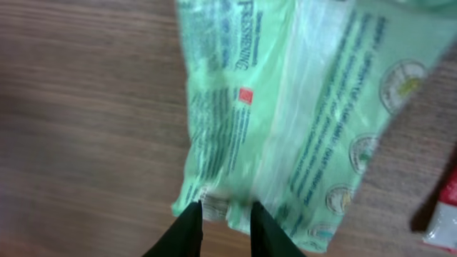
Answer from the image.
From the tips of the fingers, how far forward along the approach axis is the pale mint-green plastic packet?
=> Approx. 1.7 centimetres.
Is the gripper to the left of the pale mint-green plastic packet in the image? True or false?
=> True.
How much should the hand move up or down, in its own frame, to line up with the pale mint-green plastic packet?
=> 5.6 centimetres up.
